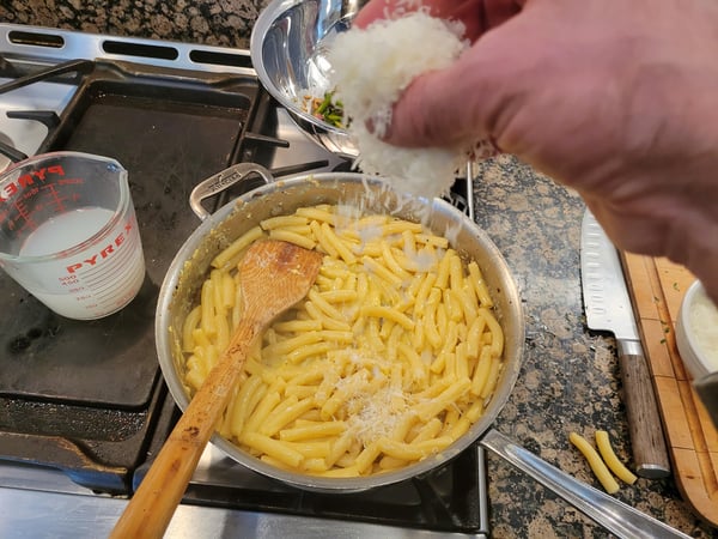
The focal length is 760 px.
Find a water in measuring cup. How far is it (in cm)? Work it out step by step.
Location: (89, 266)
Edge pixels: (37, 228), (134, 295)
Apparent size = √((134 - 37)² + (295 - 228)²) = 118 px
Physical size ≈ 9.6 cm
Depth = focal length · physical size / apparent size = 760 · 9.6 / 118 = 61.8 cm
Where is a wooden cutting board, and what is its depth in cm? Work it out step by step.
Location: (675, 379)
Edge pixels: (646, 256), (713, 525)
Apparent size = √((713 - 646)² + (525 - 256)²) = 277 px
Physical size ≈ 22.1 cm
Depth = focal length · physical size / apparent size = 760 · 22.1 / 277 = 60.6 cm
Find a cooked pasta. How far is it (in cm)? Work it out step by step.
Location: (354, 349)
Edge pixels: (184, 375), (498, 325)
Apparent size = √((498 - 184)² + (375 - 325)²) = 318 px
Physical size ≈ 26.0 cm
Depth = focal length · physical size / apparent size = 760 · 26.0 / 318 = 62.1 cm
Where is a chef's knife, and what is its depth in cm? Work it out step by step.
Location: (628, 341)
Edge pixels: (588, 210), (659, 476)
Apparent size = √((659 - 588)² + (476 - 210)²) = 275 px
Physical size ≈ 23.6 cm
Depth = focal length · physical size / apparent size = 760 · 23.6 / 275 = 65.2 cm
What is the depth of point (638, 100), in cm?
37.2
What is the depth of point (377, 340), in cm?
62.7
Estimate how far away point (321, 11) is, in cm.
82.9
